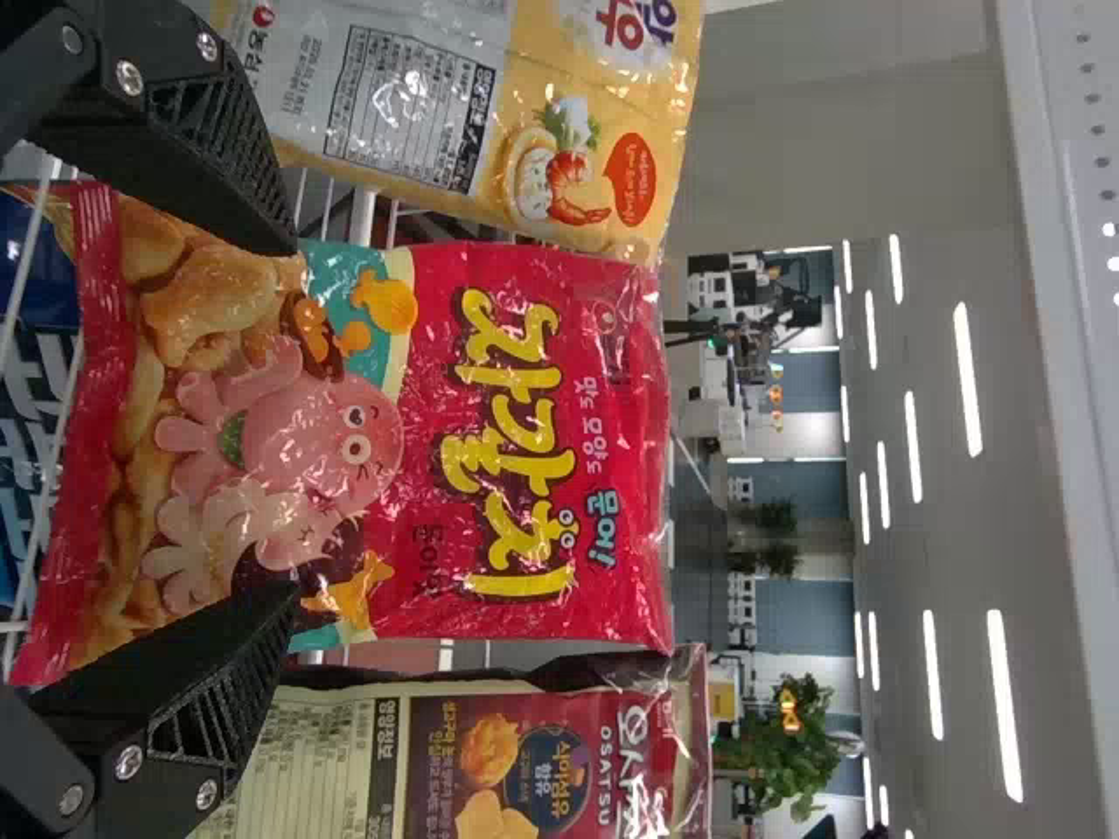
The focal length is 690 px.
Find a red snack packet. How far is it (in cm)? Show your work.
Location: (422, 432)
Opposite edges: (69, 439), (667, 431)
Span in pixels = √((667 - 69)² + (439 - 431)²) = 598 px
Real span ≈ 22.4 cm
Depth = focal length × real span / span in pixels = 690 × 22.4 / 598 = 25.8 cm
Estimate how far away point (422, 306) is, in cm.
27.0
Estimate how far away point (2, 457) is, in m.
0.272
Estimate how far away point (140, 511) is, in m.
0.223
